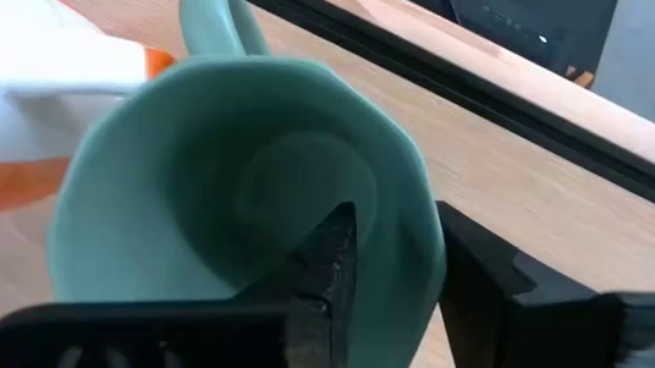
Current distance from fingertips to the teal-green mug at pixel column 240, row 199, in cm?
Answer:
around 7cm
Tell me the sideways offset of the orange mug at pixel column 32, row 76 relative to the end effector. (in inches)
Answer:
4in left
